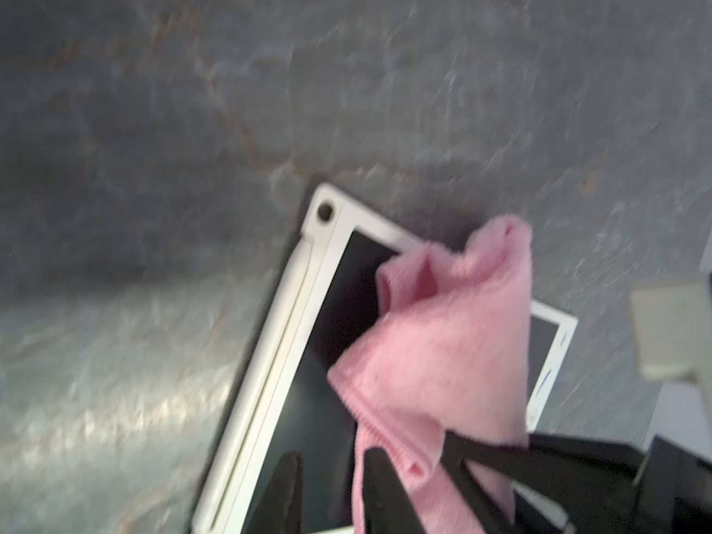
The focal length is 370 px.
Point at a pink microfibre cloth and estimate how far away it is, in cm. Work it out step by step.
Position in the image: (431, 374)
Opposite edges: (340, 397), (526, 402)
Size in pixels = sqrt((526 - 340)**2 + (402 - 397)**2) = 186 px
Physical size ~ 8.0 cm
Depth = focal length * physical size / size in pixels = 370 * 8.0 / 186 = 15.9 cm
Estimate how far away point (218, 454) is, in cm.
14.7
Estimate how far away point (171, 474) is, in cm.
13.9
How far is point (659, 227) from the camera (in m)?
0.326
